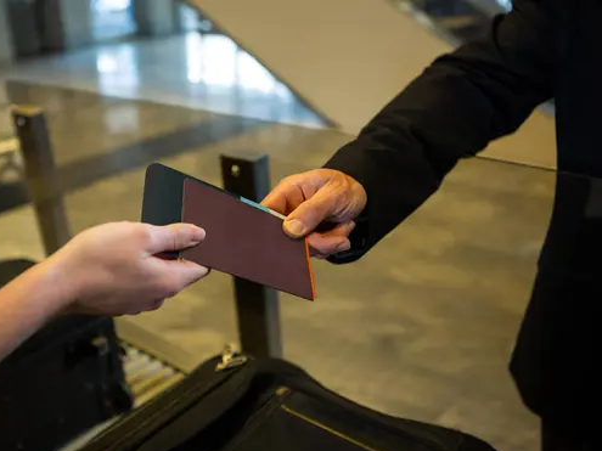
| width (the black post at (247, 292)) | 5.6 centimeters. |
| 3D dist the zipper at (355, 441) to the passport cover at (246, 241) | 24.7 centimeters. |
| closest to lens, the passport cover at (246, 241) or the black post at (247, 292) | The passport cover. |
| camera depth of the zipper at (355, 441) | 104.3 centimeters. |
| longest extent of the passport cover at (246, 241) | 13.2 centimeters. |
